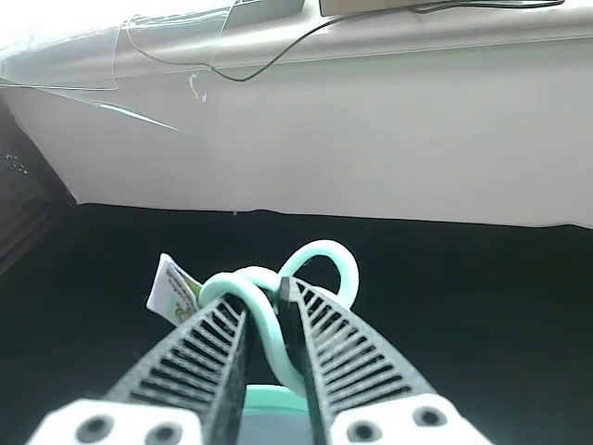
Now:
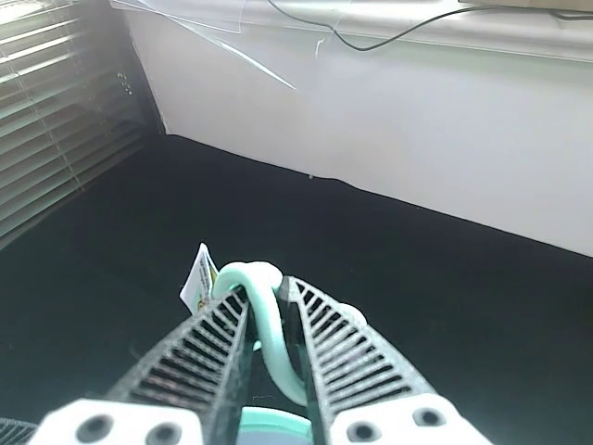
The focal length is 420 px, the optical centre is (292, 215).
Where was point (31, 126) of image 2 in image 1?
out of view
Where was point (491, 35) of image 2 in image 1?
[360, 42]
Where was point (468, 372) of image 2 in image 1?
[430, 373]
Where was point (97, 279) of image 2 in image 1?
[26, 382]
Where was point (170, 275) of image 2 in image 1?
[106, 357]
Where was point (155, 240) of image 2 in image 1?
[83, 322]
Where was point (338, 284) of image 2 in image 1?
hidden
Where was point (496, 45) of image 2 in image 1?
[367, 51]
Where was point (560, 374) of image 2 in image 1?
[517, 350]
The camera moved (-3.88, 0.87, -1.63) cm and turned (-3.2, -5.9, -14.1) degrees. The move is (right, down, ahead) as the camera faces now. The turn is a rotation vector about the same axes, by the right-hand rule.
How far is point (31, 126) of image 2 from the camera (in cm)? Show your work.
In image 1: out of view, so can't triangulate
Estimated depth: about 58.0 cm
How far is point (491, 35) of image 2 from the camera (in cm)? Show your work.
In image 1: (360, 42)
Lens distortion: small
Without the rotation = (360, 42) rotated by (3.2, 5.9, 14.1) degrees = (453, 37)
Disparity in x = 453 - 491 = -38 px
Pixels from centre = 453 - 292 = 161 px
Depth = (focal length * move right - pixels from centre * move ahead) / disparity = (420 * (-3.88) - 161 * (-1.63)) / (-38) = (-1629.6 - (-262.43)) / (-38) = -1367.17 / (-38) = 36.0 cm
